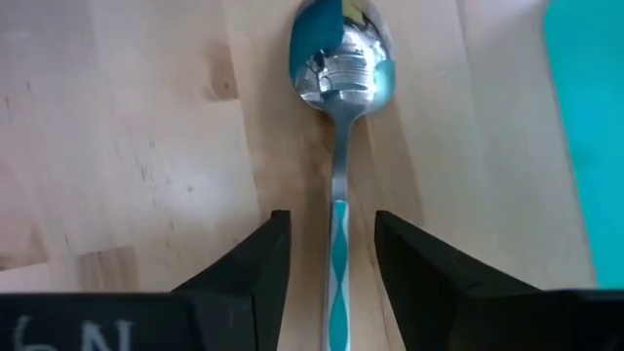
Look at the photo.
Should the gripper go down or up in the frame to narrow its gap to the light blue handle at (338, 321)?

down

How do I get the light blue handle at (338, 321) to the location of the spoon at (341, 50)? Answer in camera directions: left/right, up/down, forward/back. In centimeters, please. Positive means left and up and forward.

-0.1, +9.3, +0.0

